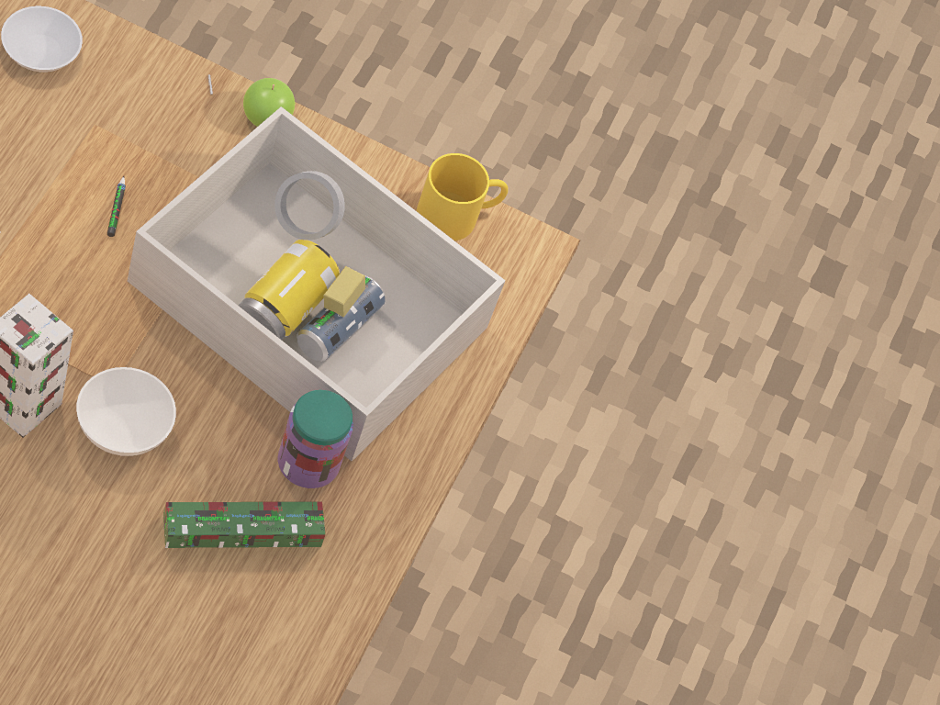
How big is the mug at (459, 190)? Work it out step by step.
Real size ≈ 10.8 cm
Edges: (434, 224), (481, 164)
Size in pixels = √((481 - 434)² + (224 - 164)²) = 76 px
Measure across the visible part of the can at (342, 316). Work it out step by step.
Real size ≈ 14.1 cm
Edges: (304, 353), (377, 283)
Size in pixels = √((377 - 304)² + (353 - 283)²) = 101 px
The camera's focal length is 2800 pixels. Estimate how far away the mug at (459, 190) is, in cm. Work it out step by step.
Distance from the camera = focal length × real size / size in pixels = 2800 × 10.8 / 76 = 397.9 cm
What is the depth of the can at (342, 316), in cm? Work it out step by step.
Distance from the camera = focal length × real size / size in pixels = 2800 × 14.1 / 101 = 390.9 cm
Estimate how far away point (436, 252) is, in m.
3.837
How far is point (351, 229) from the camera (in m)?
3.927
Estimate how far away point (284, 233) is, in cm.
390.0
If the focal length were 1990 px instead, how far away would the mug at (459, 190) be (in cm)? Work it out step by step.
Distance from the camera = focal length × real size / size in pixels = 1990 × 10.8 / 76 = 282.8 cm
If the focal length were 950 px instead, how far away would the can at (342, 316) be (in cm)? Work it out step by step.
Distance from the camera = focal length × real size / size in pixels = 950 × 14.1 / 101 = 132.6 cm
